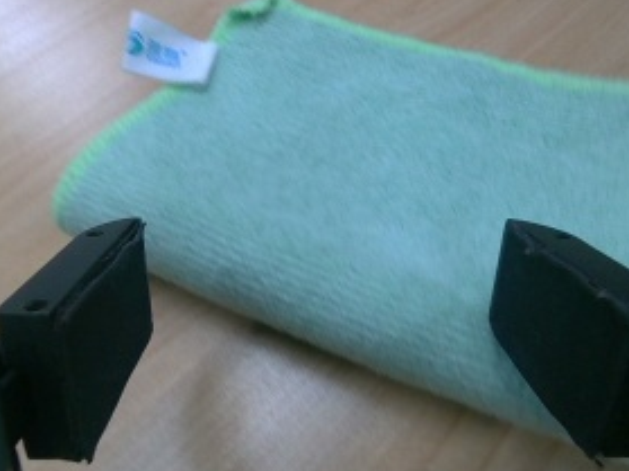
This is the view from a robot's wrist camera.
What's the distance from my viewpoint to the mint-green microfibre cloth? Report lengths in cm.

14.7

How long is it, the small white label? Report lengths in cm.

3.0

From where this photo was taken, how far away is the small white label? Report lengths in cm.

17.0

